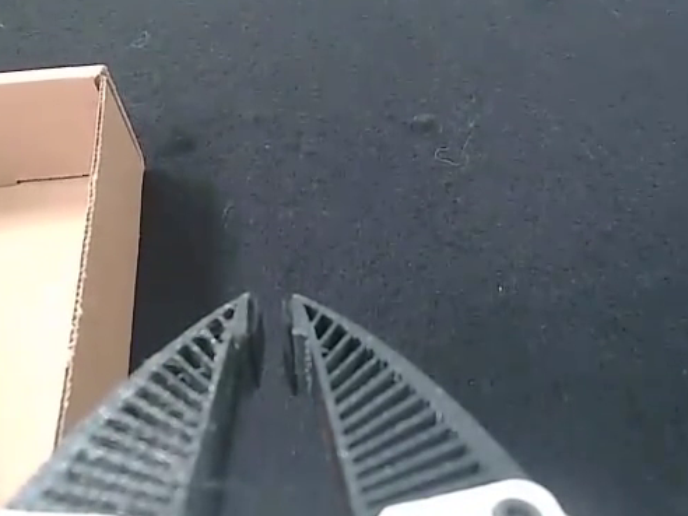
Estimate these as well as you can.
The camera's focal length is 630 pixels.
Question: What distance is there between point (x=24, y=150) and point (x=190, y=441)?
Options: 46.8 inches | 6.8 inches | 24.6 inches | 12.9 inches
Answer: 6.8 inches

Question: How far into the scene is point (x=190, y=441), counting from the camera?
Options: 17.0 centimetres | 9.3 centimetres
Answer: 9.3 centimetres

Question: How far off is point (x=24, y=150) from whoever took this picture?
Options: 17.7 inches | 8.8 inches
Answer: 8.8 inches

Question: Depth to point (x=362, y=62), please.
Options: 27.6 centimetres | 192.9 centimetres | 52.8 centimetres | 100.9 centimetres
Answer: 27.6 centimetres

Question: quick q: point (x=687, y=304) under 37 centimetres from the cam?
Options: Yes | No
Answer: Yes

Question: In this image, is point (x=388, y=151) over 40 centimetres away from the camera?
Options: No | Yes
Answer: No

